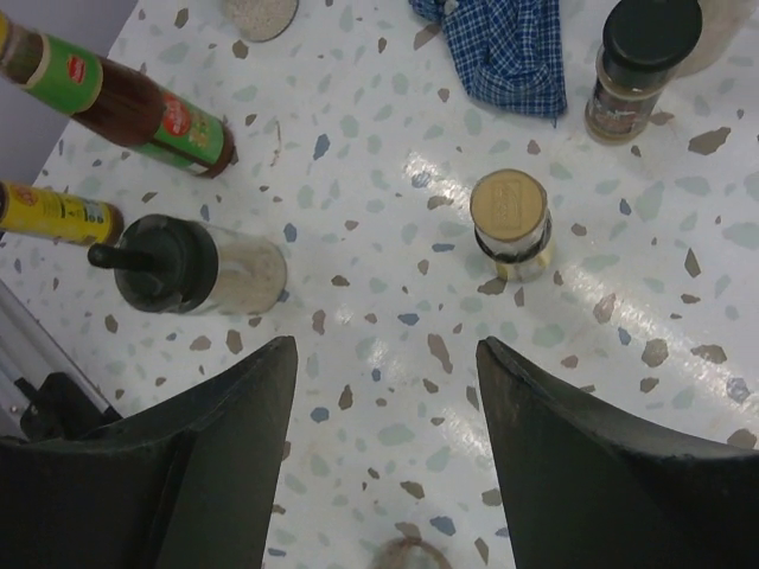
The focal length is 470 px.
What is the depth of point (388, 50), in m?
0.361
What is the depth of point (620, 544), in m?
0.062
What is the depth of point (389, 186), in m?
0.356
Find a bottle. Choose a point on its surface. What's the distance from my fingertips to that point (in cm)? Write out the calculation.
Where the fingertips would meet: pixel (384, 347), depth ≈ 14.9 cm
Bottle: pixel (120, 103), depth ≈ 29.3 cm
Forward = object depth - fingertip depth = 29.3 - 14.9 = 14.4 cm
Right of the fingertips ≈ -16.9 cm
Down from the fingertips ≈ -13.7 cm
Straight-line distance = √(forward² + right² + down²) = √(14.4² + (-16.9)² + (-13.7)²) = 26.1 cm
